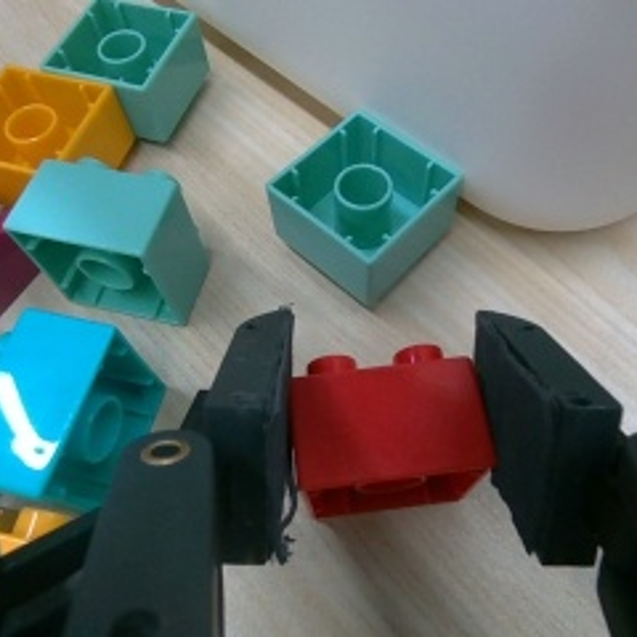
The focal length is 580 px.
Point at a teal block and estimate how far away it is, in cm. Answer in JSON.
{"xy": [364, 197], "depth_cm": 13.6}
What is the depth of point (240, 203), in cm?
15.5
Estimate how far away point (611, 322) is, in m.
0.134
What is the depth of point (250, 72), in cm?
17.8
